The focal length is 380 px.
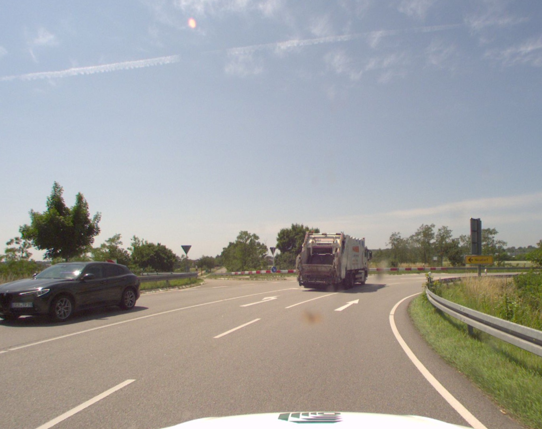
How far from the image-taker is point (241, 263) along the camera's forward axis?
253 ft

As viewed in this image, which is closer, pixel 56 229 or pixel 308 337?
pixel 308 337

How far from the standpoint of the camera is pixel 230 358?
6.32m

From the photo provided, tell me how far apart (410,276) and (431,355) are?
37.8 metres

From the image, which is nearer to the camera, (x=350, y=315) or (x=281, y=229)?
(x=350, y=315)

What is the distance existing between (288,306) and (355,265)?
41.9ft

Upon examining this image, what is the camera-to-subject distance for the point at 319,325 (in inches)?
377

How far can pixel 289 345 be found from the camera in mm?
7097

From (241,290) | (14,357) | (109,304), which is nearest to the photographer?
(14,357)

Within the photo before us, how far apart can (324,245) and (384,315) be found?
11.6 metres

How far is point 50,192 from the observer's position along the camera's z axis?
2849 centimetres

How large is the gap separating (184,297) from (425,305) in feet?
34.9

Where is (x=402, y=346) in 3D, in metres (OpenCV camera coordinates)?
(2.54, 2.48, 6.88)

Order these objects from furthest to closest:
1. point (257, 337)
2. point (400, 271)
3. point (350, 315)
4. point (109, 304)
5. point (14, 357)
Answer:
1. point (400, 271)
2. point (109, 304)
3. point (350, 315)
4. point (257, 337)
5. point (14, 357)

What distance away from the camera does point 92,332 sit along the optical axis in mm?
9058

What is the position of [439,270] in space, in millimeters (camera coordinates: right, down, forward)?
(22945, 7402, 49581)

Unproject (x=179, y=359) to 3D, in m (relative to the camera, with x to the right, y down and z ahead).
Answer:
(-1.50, 2.36, 6.21)

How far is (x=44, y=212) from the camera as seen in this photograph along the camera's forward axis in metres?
26.5

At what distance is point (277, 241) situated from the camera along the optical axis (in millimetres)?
69849

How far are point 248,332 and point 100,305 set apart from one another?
5921 mm

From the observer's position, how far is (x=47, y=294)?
10.8m

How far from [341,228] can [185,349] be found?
56.1 ft

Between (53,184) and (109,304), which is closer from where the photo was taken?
(109,304)
